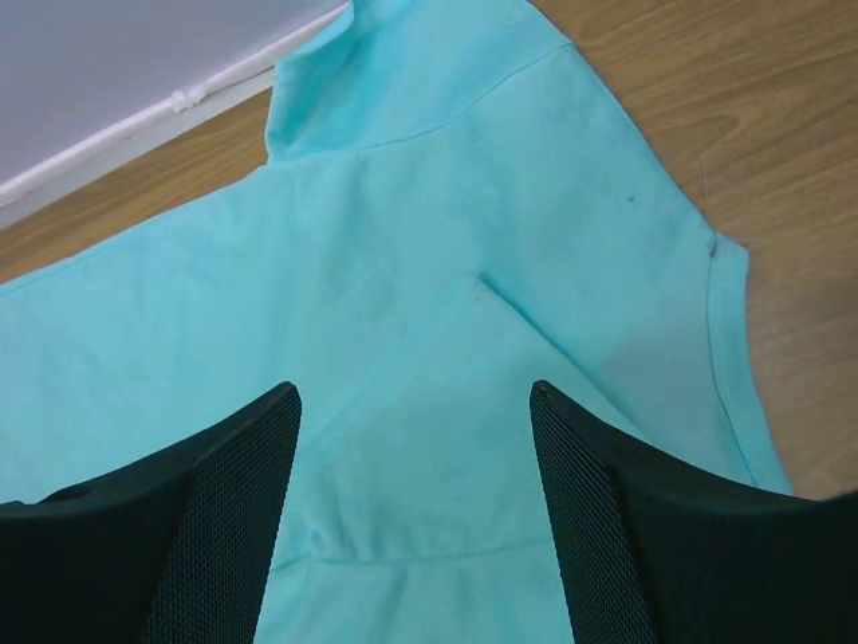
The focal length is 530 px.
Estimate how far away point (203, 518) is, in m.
0.087
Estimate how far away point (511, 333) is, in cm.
27.0
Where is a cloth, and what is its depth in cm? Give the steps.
Pixel: (460, 231)
Opposite edges: (221, 189), (566, 614)
Size in the image = sqrt((566 - 221)**2 + (614 - 189)**2) = 547 px
Actual size ~ 31.6 cm
Depth = focal length * actual size / size in the image = 530 * 31.6 / 547 = 30.6 cm
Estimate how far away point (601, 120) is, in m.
0.266
